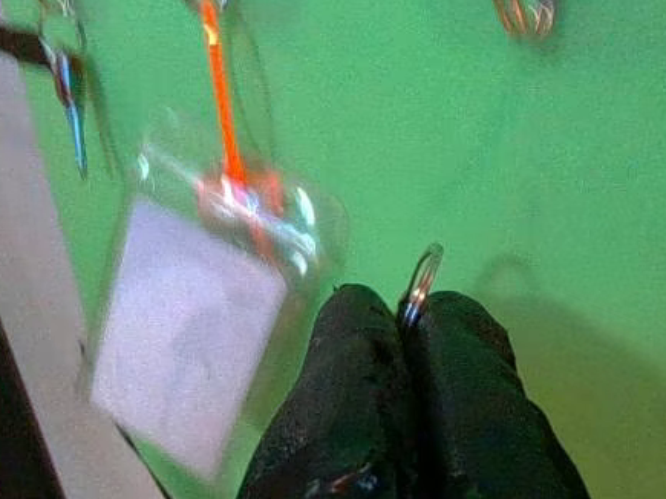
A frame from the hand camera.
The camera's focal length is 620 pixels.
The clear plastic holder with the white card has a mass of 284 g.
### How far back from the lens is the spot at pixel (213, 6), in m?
0.169 m.

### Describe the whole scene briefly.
A black gripper with two fingers close together is in front of a bright green surface, with a thin shiny loop at its tips. To its left is a blurry clear plastic holder containing a white card, with an orange strip running up from it. Parts of other shiny metal items show near the top, and a pale strip runs along the left side.

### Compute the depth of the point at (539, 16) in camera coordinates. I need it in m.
0.102 m.

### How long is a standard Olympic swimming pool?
50 metres

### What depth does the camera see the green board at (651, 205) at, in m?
0.098 m.

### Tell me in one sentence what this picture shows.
A black two-fingered gripper reaches toward a green surface, beside a clear plastic holder with a white card and an orange strip.

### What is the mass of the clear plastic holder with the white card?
Its mass is 284 g.

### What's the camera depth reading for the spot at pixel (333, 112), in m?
0.148 m.

